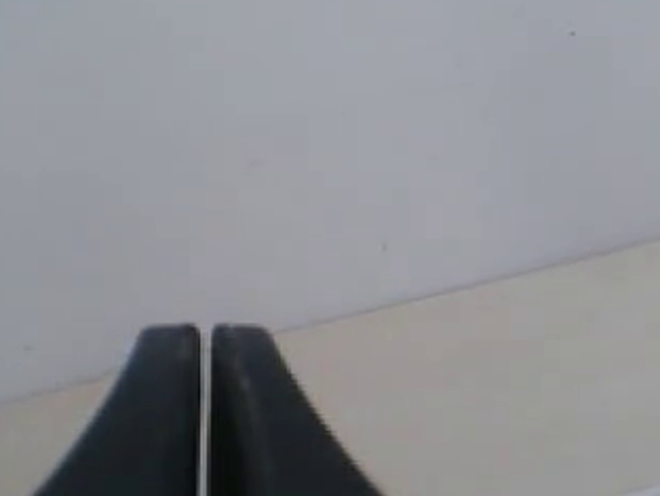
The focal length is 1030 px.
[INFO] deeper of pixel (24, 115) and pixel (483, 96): pixel (483, 96)
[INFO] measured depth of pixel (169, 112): 0.618 meters
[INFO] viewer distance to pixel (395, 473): 0.556 meters
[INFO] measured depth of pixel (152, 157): 0.626 meters
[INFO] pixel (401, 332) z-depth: 0.702 meters
